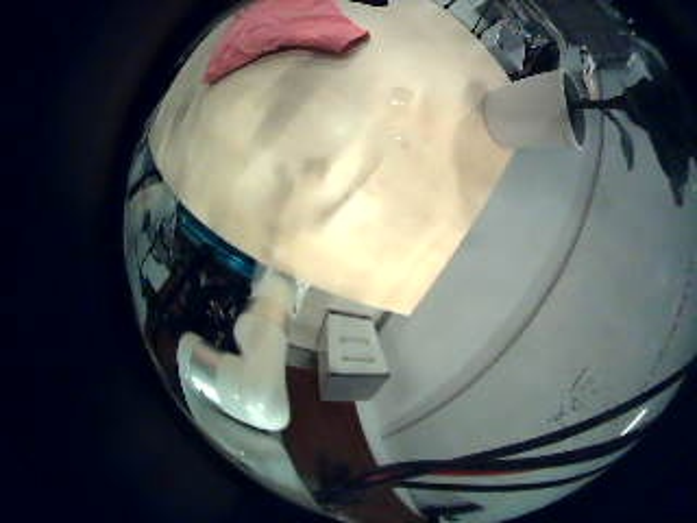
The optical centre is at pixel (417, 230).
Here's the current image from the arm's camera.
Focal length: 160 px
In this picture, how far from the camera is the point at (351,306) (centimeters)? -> 114.3 centimeters
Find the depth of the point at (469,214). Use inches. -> 16.4 inches
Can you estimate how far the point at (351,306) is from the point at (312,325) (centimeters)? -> 40.1 centimeters
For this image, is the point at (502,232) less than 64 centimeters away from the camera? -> no
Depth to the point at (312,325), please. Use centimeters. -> 105.9 centimeters
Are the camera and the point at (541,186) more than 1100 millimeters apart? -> no
